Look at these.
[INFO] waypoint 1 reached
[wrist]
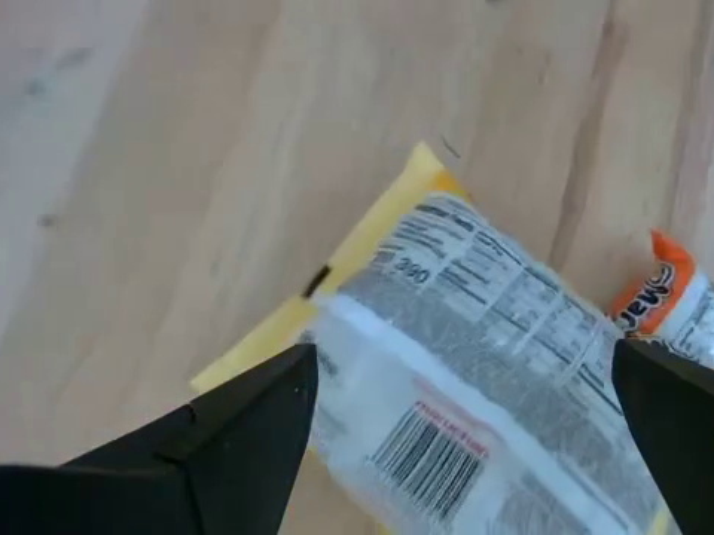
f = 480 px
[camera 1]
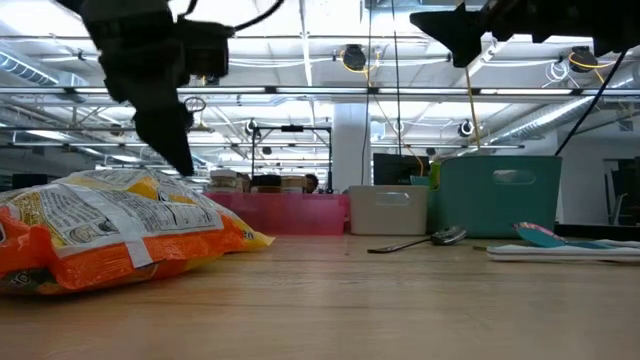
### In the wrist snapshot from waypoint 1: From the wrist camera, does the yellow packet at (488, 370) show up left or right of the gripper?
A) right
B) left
A

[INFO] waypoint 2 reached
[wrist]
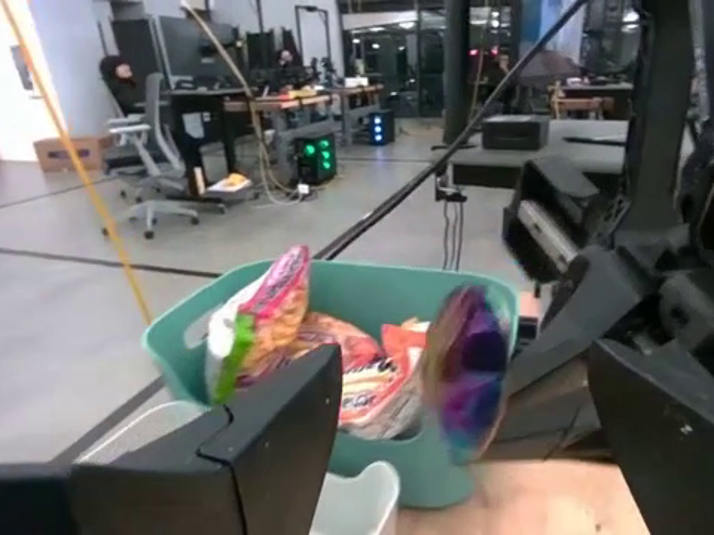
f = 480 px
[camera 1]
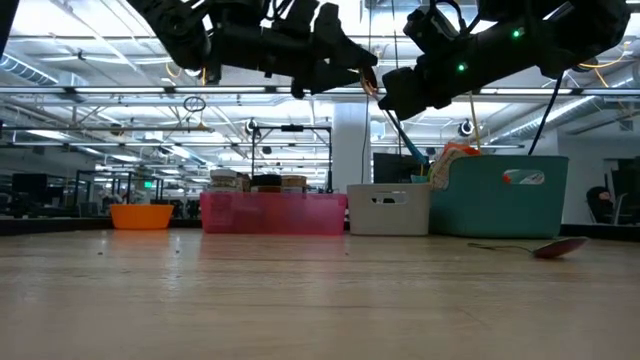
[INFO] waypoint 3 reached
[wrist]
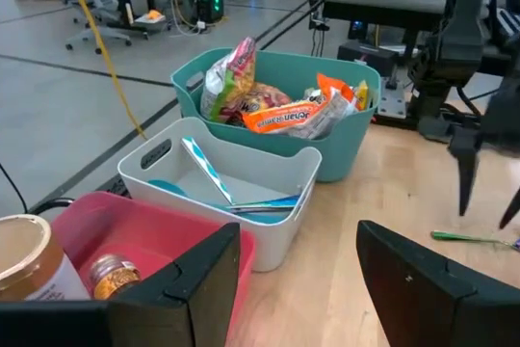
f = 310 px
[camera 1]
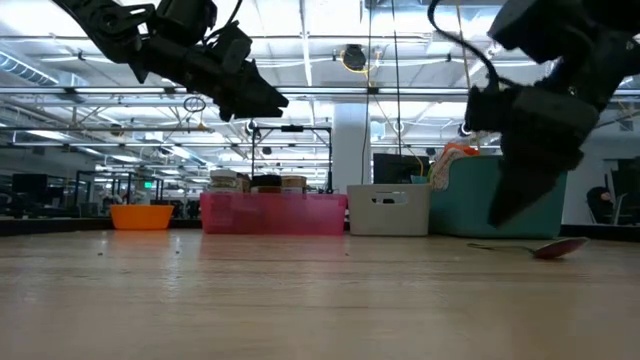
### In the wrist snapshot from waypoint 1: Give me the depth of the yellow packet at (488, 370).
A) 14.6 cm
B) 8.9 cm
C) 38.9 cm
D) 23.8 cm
A

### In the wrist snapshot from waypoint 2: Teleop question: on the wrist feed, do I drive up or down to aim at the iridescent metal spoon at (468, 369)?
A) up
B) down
B

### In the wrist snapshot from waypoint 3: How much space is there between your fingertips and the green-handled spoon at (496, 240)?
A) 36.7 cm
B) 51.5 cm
A

